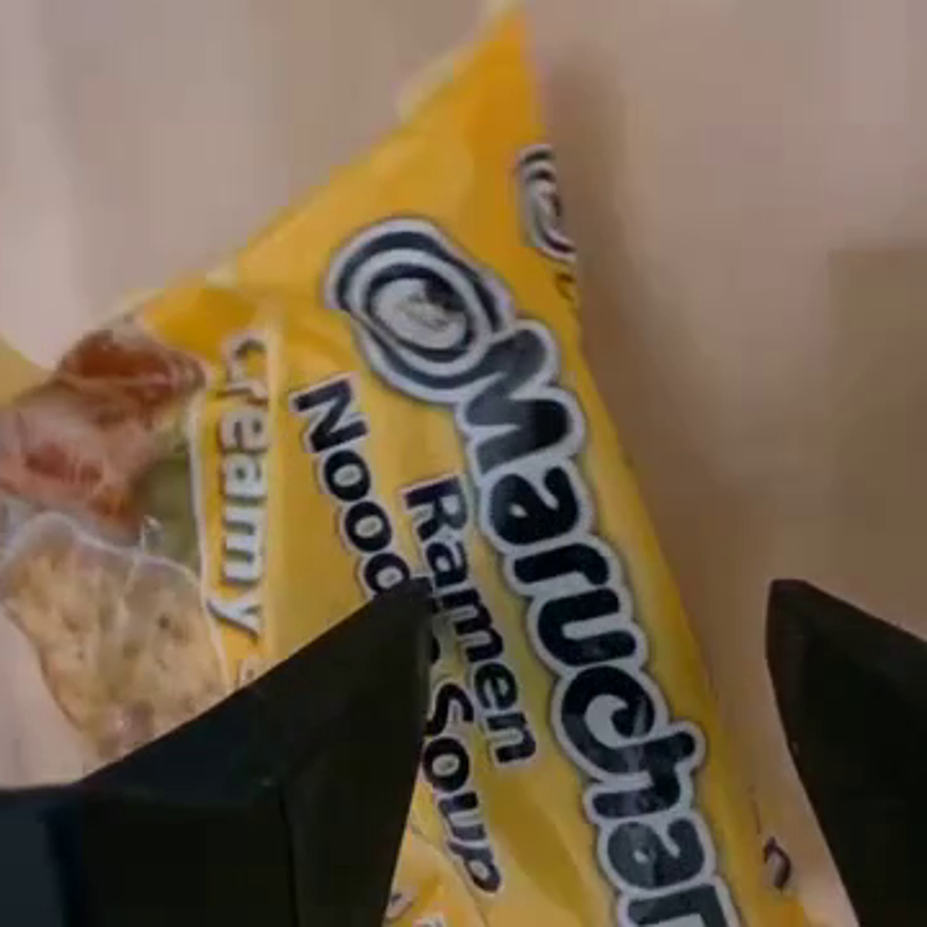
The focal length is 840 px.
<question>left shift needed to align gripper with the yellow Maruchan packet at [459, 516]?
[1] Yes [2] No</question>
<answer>1</answer>
